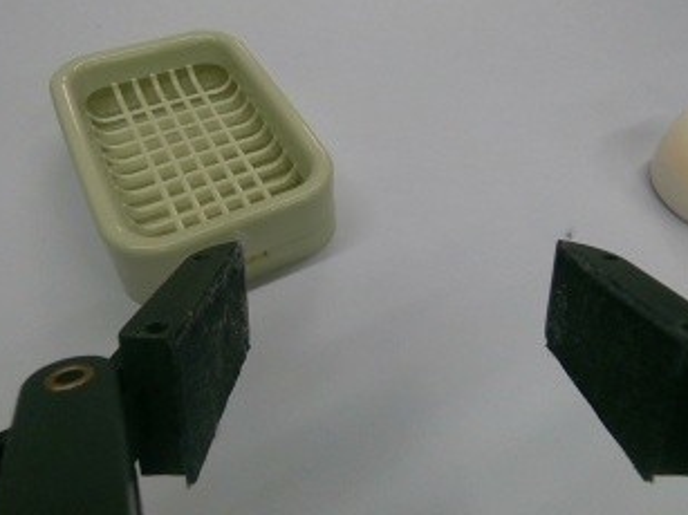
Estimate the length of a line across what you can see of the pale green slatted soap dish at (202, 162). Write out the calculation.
Actual size ≈ 8.3 cm
Opposite edges: (88, 196), (301, 120)
Apparent size = √((301 − 88)² + (196 − 120)²) = 226 px
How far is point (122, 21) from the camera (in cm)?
29.2
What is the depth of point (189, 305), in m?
0.076
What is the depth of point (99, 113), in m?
0.217
